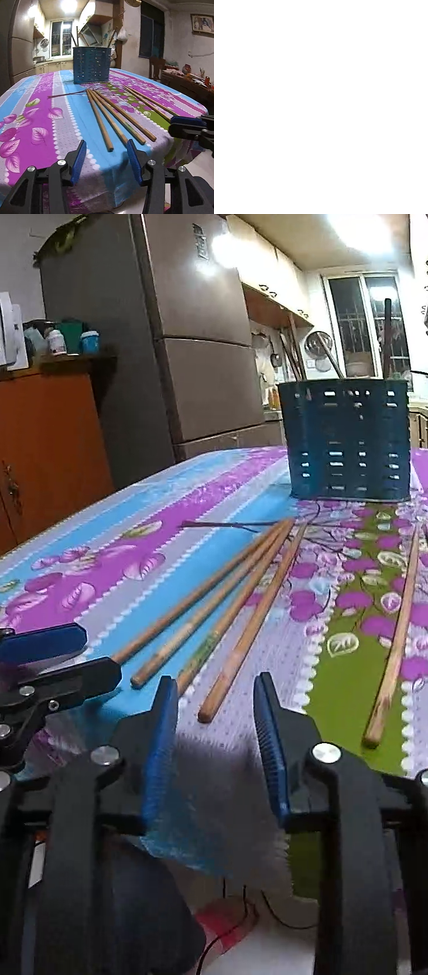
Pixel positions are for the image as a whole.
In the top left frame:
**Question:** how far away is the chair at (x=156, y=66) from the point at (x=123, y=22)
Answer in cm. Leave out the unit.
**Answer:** 107

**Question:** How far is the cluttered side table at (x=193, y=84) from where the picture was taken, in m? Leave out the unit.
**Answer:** 0.77

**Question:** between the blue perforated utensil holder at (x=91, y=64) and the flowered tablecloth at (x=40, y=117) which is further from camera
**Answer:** blue perforated utensil holder

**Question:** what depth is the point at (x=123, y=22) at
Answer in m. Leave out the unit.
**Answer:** 1.33

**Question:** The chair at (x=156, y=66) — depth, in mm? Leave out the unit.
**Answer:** 1901

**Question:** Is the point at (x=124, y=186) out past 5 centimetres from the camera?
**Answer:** Yep.

